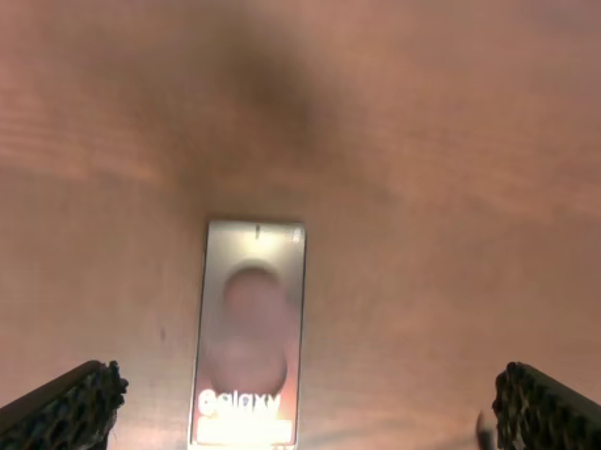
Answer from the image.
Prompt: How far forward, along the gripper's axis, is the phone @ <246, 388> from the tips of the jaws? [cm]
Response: 15.8 cm

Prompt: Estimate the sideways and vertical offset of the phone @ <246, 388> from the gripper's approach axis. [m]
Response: 0.045 m to the left; 0.163 m down

